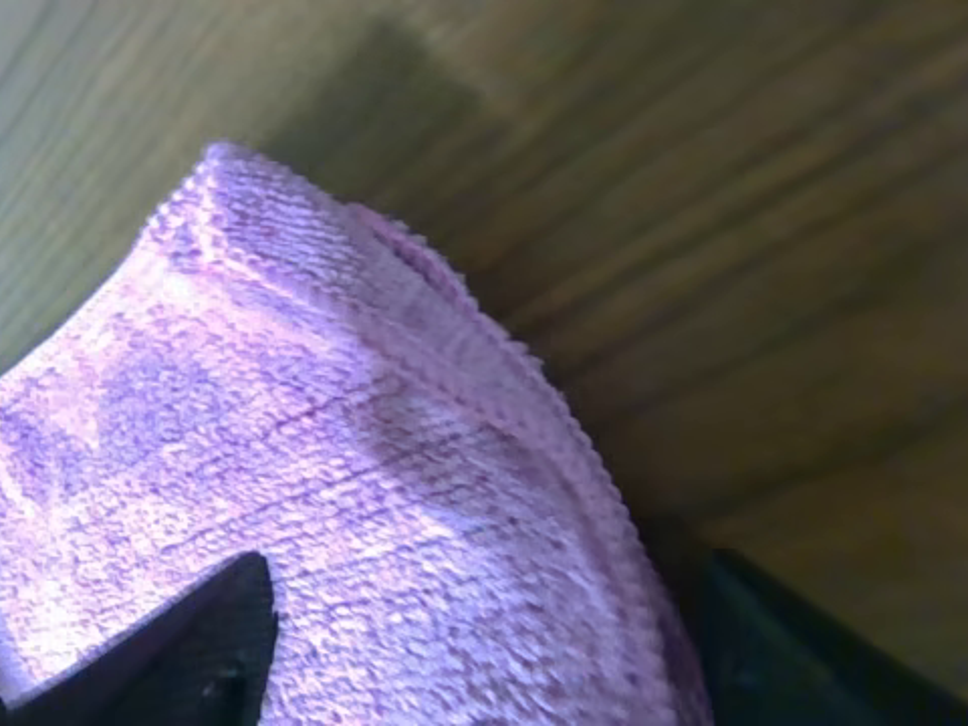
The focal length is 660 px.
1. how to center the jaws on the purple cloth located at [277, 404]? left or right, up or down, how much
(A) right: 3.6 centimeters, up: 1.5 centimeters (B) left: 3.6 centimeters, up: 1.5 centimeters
B
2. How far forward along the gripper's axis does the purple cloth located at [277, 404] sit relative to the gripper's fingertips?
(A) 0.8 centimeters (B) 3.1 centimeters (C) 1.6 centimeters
B
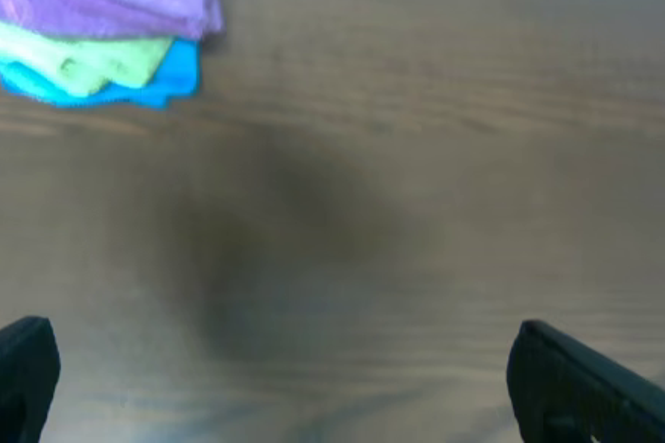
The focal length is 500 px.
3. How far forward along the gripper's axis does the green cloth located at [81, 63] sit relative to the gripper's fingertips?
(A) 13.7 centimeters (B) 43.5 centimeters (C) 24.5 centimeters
C
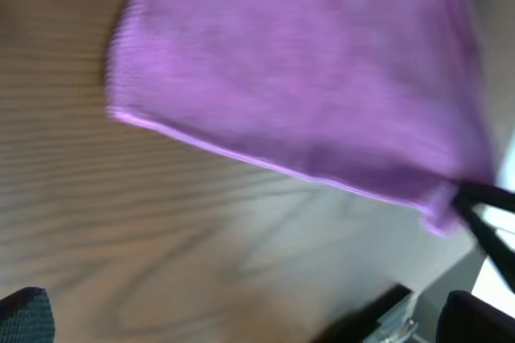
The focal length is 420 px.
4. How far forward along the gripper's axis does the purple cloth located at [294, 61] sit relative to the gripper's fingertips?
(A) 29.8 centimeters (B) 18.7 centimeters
B
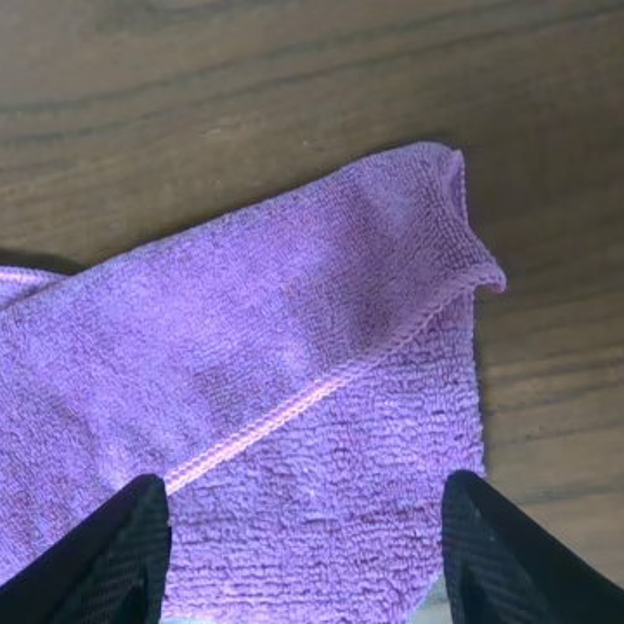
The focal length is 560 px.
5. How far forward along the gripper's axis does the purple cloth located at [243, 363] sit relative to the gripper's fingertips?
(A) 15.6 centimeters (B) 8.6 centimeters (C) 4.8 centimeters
B
